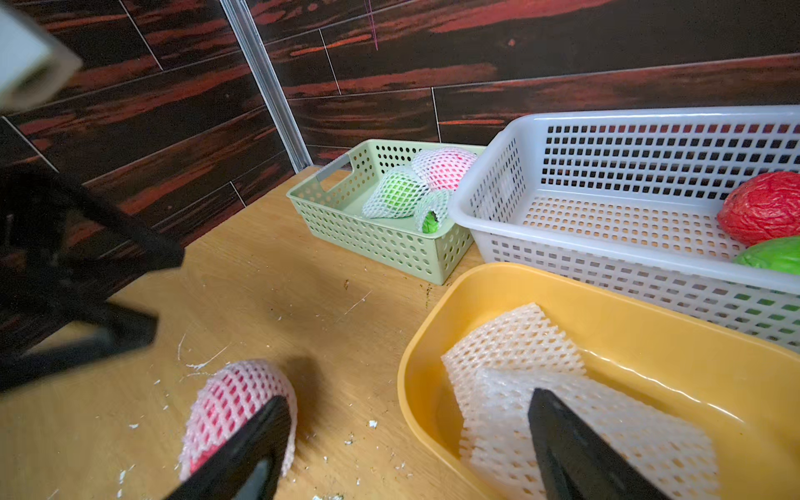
Q1. how far left or right do the fingers have to go to be in line with the yellow tray at (721, 379)
No need to be exact.
A1. Around 22 centimetres to the right.

Q2. Estimate the distance from the fingertips to the green basket at (387, 240). No need to be exact.
A2. It's 27 centimetres.

Q3. What is the projected distance from the fingertips to the yellow tray at (721, 379) along the approach direction? No need to be exact.
A3. I'd say 8 centimetres.

